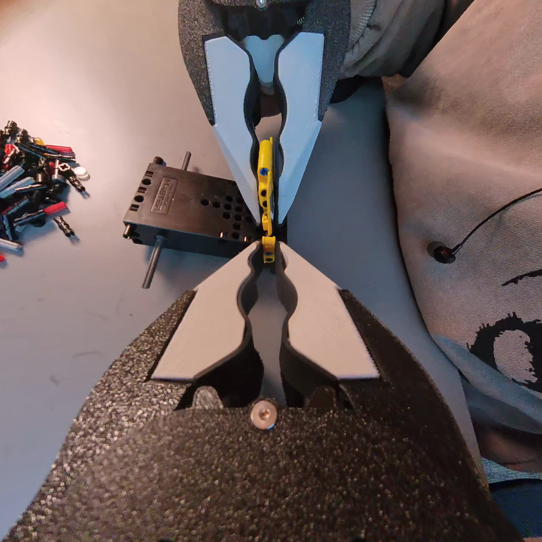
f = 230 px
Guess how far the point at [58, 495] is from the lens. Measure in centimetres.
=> 4.3 cm.
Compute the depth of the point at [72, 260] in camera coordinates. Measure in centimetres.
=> 15.2 cm.
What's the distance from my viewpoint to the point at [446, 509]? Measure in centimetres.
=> 4.0 cm.
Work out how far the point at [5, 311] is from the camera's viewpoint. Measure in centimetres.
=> 13.3 cm.
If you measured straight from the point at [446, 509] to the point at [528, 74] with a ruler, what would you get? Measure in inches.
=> 9.5 in.
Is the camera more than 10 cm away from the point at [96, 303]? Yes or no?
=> Yes.
